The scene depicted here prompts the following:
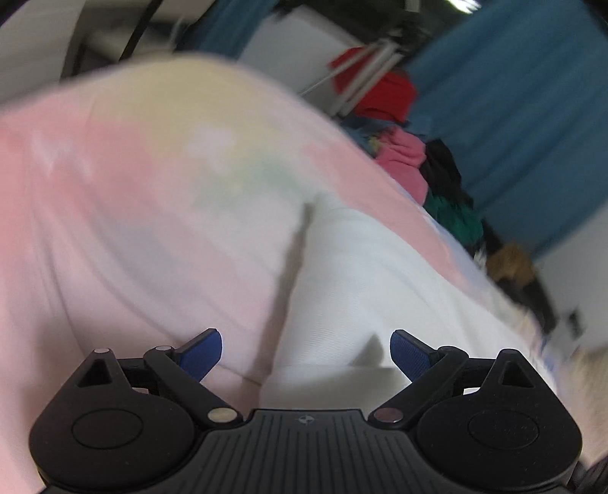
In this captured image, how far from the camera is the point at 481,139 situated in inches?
52.73

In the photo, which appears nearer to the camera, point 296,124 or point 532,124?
point 296,124

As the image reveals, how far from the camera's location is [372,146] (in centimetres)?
129.6

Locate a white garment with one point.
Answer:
(365,266)

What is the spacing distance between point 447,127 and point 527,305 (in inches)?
41.78

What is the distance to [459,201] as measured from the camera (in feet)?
4.116

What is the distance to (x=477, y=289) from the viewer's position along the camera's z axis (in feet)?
2.026

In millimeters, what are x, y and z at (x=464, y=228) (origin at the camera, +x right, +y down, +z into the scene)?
(731, -166, 1174)

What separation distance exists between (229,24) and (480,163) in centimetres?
169.9

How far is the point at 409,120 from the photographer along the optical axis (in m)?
1.352

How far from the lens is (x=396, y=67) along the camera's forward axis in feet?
3.373

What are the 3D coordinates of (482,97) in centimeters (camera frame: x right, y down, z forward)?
(98.2, -93.5, 117.5)

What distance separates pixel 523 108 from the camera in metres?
1.112

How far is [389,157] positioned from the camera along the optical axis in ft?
4.063

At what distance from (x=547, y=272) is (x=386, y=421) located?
7.348ft

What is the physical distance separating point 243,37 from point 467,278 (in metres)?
1.670

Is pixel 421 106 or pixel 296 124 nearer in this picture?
pixel 296 124

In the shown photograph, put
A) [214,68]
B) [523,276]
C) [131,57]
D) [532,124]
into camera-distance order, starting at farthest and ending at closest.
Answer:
1. [523,276]
2. [532,124]
3. [131,57]
4. [214,68]
